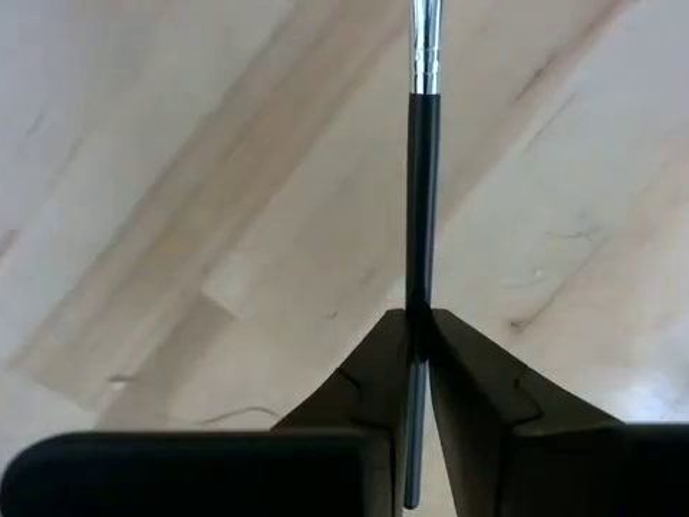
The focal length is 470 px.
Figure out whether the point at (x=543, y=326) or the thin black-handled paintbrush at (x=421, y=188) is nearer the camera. the thin black-handled paintbrush at (x=421, y=188)
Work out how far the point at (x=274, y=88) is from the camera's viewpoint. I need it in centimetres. 13.2 cm
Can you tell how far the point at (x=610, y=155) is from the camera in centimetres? 14.5 cm
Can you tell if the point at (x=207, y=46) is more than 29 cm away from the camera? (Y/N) N
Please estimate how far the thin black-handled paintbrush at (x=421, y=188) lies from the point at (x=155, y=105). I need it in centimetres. 7.9 cm
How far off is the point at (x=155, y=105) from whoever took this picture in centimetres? 13.0 cm
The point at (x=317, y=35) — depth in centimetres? 12.9 cm
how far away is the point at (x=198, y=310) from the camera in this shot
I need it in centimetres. 14.6 cm
